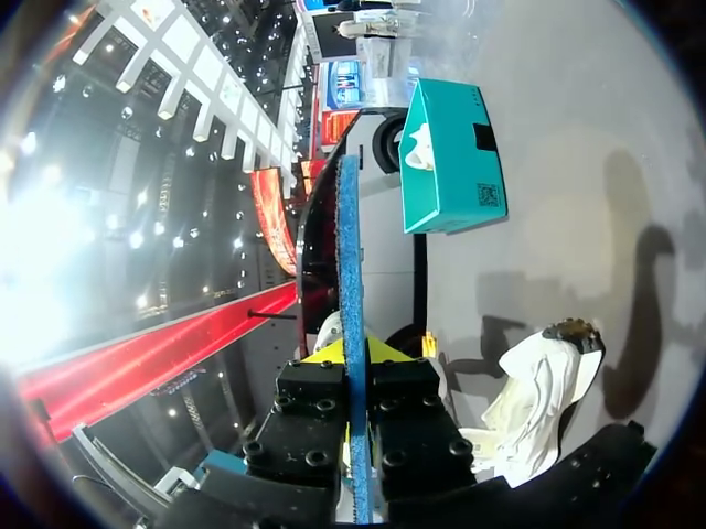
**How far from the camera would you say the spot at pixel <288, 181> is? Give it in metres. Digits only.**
7.22

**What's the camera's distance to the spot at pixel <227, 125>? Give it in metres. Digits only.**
5.69

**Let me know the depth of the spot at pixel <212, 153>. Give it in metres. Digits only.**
5.40

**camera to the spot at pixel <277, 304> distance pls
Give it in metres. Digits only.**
7.35

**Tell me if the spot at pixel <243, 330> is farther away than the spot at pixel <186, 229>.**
Yes

